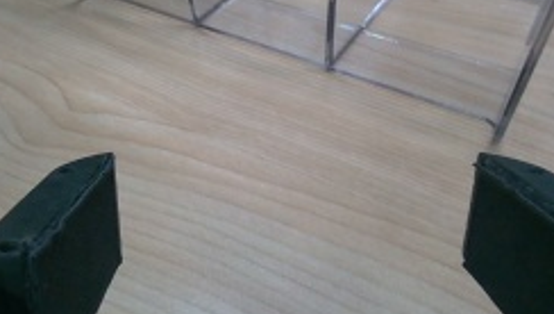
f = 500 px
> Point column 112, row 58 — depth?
About 0.25m from the camera.
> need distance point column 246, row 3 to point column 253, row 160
My estimate is 0.12m.
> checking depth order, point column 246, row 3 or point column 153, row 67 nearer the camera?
Point column 153, row 67, I think.
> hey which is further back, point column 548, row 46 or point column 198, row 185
I'd go with point column 548, row 46.
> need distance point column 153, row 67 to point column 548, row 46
Straight line: 0.19m.
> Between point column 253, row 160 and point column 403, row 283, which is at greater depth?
I think point column 253, row 160.
